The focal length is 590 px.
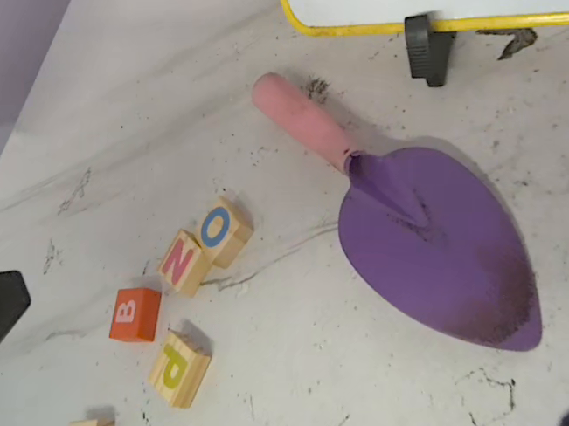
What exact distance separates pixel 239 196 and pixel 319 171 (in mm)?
64

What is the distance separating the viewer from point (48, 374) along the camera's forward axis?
46.1 centimetres

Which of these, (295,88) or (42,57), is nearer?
(295,88)

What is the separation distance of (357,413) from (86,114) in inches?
15.09

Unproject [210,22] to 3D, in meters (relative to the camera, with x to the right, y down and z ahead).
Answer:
(-0.064, -0.154, 0.487)

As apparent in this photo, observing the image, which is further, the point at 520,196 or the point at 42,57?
the point at 42,57

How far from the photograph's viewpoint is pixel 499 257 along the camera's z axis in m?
0.273

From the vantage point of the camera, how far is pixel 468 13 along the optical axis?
29.7 centimetres

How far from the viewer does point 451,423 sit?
0.907 feet

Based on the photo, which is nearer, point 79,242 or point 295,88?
point 295,88

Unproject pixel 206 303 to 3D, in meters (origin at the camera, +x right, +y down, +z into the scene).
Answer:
(-0.050, 0.051, 0.386)

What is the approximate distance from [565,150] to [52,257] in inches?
16.10

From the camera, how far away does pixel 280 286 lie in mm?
355

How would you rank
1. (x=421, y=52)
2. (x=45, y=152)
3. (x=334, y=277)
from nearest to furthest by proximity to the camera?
(x=421, y=52), (x=334, y=277), (x=45, y=152)

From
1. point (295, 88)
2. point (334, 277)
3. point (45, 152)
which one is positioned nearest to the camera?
point (334, 277)

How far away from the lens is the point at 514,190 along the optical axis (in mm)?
287

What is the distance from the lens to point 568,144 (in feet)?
0.913

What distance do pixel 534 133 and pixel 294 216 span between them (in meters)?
0.143

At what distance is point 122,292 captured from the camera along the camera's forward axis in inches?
16.30

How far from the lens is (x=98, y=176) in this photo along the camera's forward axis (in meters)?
0.509

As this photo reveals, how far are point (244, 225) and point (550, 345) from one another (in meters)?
0.181

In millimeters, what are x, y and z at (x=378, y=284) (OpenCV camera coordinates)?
(44, 29, 287)

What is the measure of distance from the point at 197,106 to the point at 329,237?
6.84 inches
